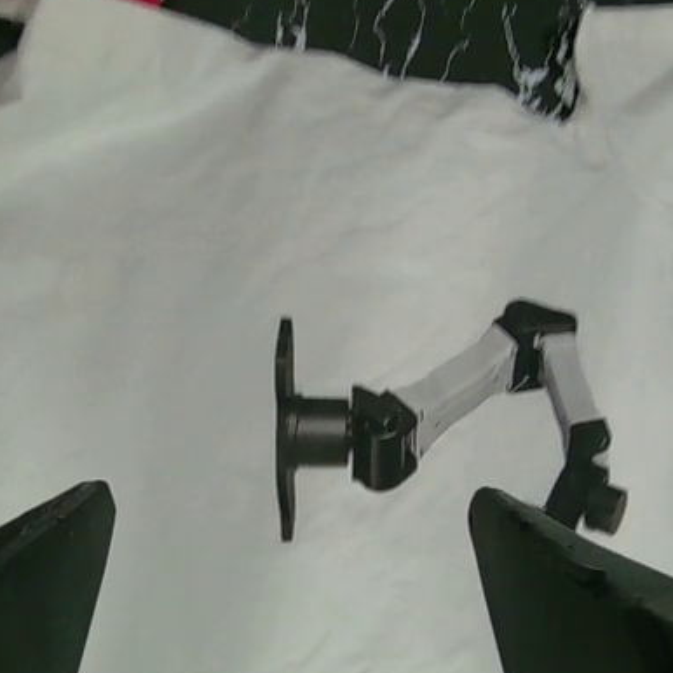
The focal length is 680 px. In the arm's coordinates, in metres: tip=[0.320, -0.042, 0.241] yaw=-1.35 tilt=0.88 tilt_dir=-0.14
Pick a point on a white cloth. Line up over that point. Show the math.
White cloth: pixel (100, 227)
Where the gripper would land: (122, 421)
Error right in the image ~ -0.011 m
Error up in the image ~ 0.101 m
Image right, in the arm's axes = (cos(yaw), sin(yaw)) = (cos(-1.35), sin(-1.35)) = (0.219, -0.976)
Image up, in the arm's axes = (-sin(yaw), cos(yaw)) = (0.976, 0.219)
Move = error right * image right + error up * image up = -0.011 * (0.219, -0.976) + 0.101 * (0.976, 0.219) = (0.096, 0.033) m
New position = tip + move = (0.320, -0.042) + (0.096, 0.033) = (0.416, -0.009) m
Distance to move = sqrt(0.096**2 + 0.033**2) = 0.102 m
Lined up before moving (within 0.02 m)? 0.102 >= 0.02, so no
